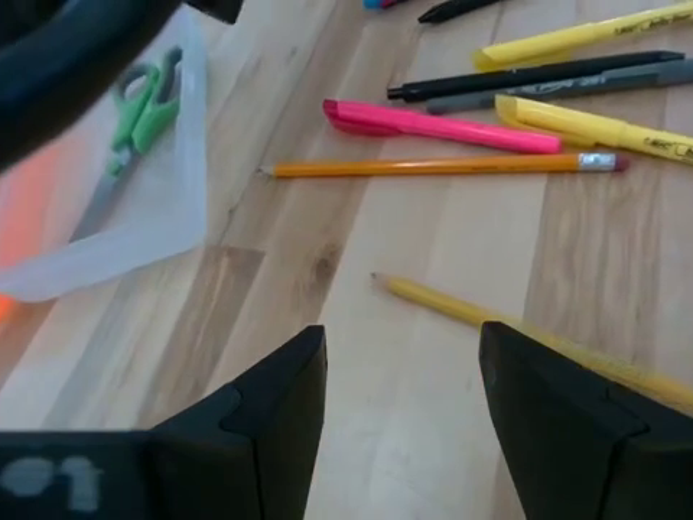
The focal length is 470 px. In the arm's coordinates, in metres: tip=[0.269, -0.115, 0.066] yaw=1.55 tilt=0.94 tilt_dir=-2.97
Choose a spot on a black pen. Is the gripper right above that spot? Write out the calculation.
Black pen: at (536, 77)
Going straight down, the gripper lands at: (448, 427)
Offset right in the picture ≈ 0.063 m
Offset up in the picture ≈ 0.165 m
Picture right, in the arm's axes = (cos(yaw), sin(yaw)) = (cos(1.55), sin(1.55)) = (0.021, 1.000)
Picture up, in the arm's axes = (-sin(yaw), cos(yaw)) = (-1.000, 0.021)
Move = offset right · picture right + offset up · picture up = 0.063 · (0.021, 1.000) + 0.165 · (-1.000, 0.021) = (-0.164, 0.066) m
New position = tip + move = (0.269, -0.115) + (-0.164, 0.066) = (0.105, -0.049) m
Length of the move = √((-0.164)² + 0.066²) = 0.177 m
Lined up (within 0.02 m)? 0.177 ≥ 0.02, so no
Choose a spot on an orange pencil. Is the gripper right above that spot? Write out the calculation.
Orange pencil: at (443, 165)
Going straight down, the gripper lands at: (448, 427)
Offset right in the picture ≈ 0.010 m
Offset up in the picture ≈ 0.123 m
Picture right, in the arm's axes = (cos(yaw), sin(yaw)) = (cos(1.55), sin(1.55)) = (0.021, 1.000)
Picture up, in the arm's axes = (-sin(yaw), cos(yaw)) = (-1.000, 0.021)
Move = offset right · picture right + offset up · picture up = 0.010 · (0.021, 1.000) + 0.123 · (-1.000, 0.021) = (-0.123, 0.013) m
New position = tip + move = (0.269, -0.115) + (-0.123, 0.013) = (0.146, -0.102) m
Length of the move = √((-0.123)² + 0.013²) = 0.124 m
Lined up (within 0.02 m)? 0.124 ≥ 0.02, so no
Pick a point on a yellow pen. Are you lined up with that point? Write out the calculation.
Yellow pen: at (659, 143)
Going straight down, the gripper lands at: (448, 427)
Offset right in the picture ≈ 0.101 m
Offset up in the picture ≈ 0.106 m
Picture right, in the arm's axes = (cos(yaw), sin(yaw)) = (cos(1.55), sin(1.55)) = (0.021, 1.000)
Picture up, in the arm's axes = (-sin(yaw), cos(yaw)) = (-1.000, 0.021)
Move = offset right · picture right + offset up · picture up = 0.101 · (0.021, 1.000) + 0.106 · (-1.000, 0.021) = (-0.104, 0.103) m
New position = tip + move = (0.269, -0.115) + (-0.104, 0.103) = (0.165, -0.012) m
Length of the move = √((-0.104)² + 0.103²) = 0.146 m
Lined up (within 0.02 m)? 0.146 ≥ 0.02, so no
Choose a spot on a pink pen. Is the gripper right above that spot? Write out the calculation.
Pink pen: at (439, 129)
Going straight down, the gripper lands at: (448, 427)
Offset right in the picture ≈ 0.011 m
Offset up in the picture ≈ 0.146 m
Picture right, in the arm's axes = (cos(yaw), sin(yaw)) = (cos(1.55), sin(1.55)) = (0.021, 1.000)
Picture up, in the arm's axes = (-sin(yaw), cos(yaw)) = (-1.000, 0.021)
Move = offset right · picture right + offset up · picture up = 0.011 · (0.021, 1.000) + 0.146 · (-1.000, 0.021) = (-0.146, 0.014) m
New position = tip + move = (0.269, -0.115) + (-0.146, 0.014) = (0.123, -0.101) m
Length of the move = √((-0.146)² + 0.014²) = 0.147 m
Lined up (within 0.02 m)? 0.147 ≥ 0.02, so no
